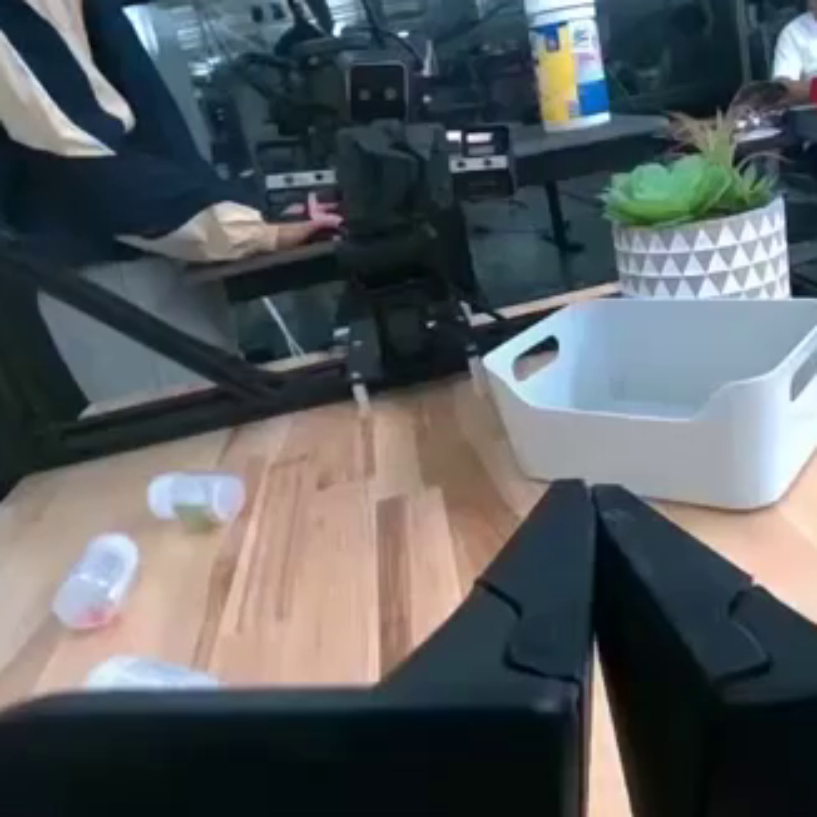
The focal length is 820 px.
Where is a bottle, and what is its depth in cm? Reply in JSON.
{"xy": [93, 592], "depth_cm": 47.4}
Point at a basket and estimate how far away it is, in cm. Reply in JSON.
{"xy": [627, 419], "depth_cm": 45.8}
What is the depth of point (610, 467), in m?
0.485
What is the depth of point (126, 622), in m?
0.472
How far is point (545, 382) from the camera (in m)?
0.578
